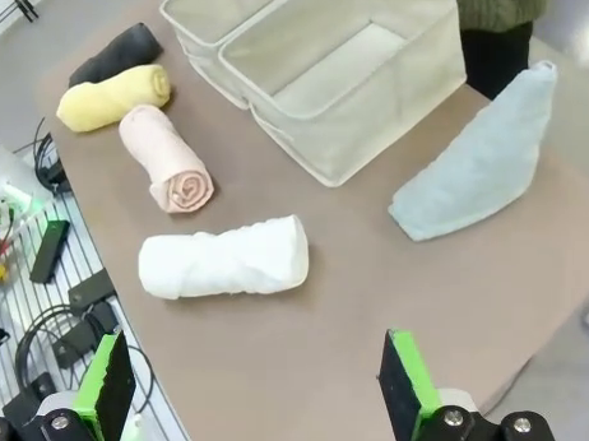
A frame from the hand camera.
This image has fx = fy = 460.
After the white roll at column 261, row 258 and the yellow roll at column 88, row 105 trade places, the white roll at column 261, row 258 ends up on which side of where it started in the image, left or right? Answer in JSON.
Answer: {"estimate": "left"}
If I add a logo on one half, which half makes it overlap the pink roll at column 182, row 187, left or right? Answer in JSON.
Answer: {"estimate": "left"}
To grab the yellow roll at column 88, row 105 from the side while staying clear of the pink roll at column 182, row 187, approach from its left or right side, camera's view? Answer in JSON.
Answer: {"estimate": "left"}
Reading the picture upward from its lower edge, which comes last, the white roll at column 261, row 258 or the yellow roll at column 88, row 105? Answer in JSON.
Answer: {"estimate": "the yellow roll"}
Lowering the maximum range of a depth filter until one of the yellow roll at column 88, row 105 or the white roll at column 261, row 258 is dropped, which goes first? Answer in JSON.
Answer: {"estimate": "the yellow roll"}
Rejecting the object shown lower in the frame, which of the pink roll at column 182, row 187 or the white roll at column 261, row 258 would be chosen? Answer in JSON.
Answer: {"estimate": "the pink roll"}
